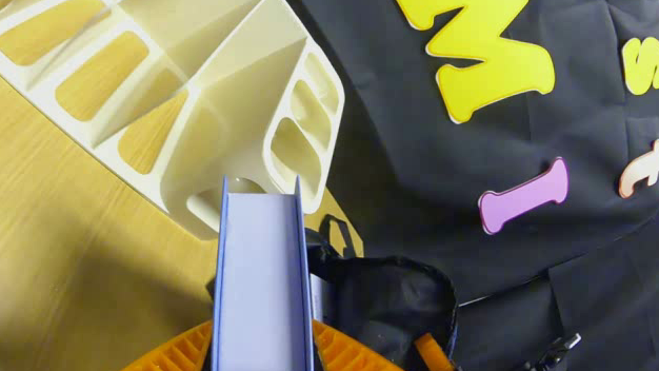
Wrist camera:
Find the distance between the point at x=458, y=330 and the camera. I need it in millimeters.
857 millimeters.

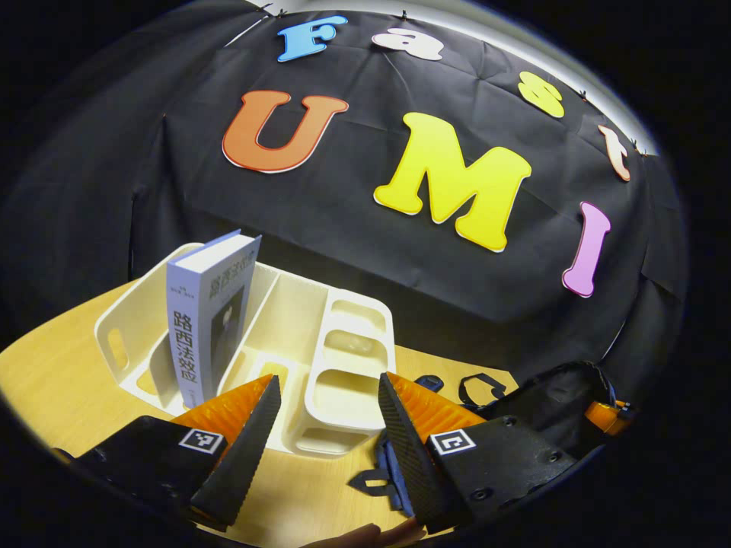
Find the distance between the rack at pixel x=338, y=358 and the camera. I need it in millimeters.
269 millimeters.

